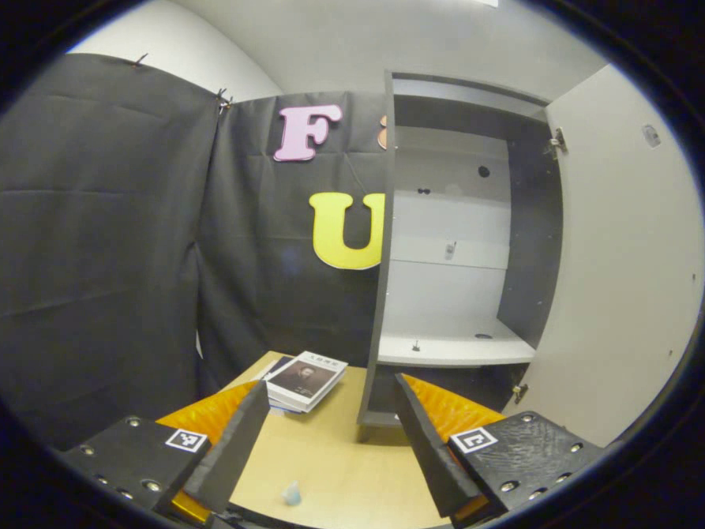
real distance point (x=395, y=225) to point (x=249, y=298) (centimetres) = 69.4
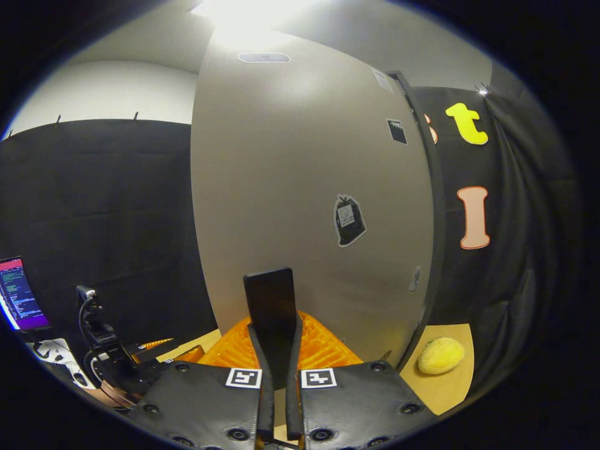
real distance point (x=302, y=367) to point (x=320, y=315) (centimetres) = 7.4
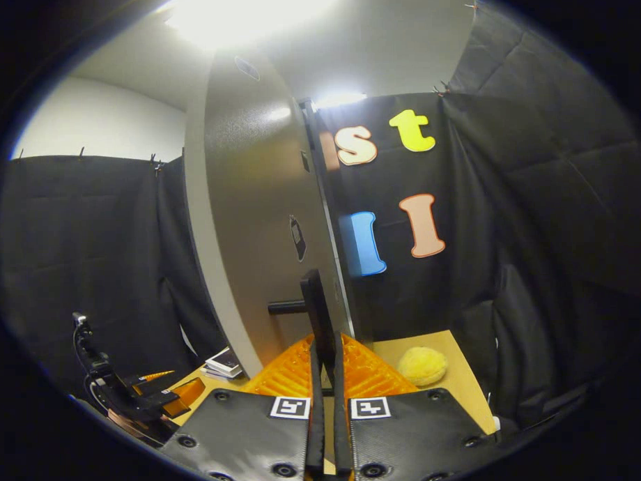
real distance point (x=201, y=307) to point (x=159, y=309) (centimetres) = 27.8
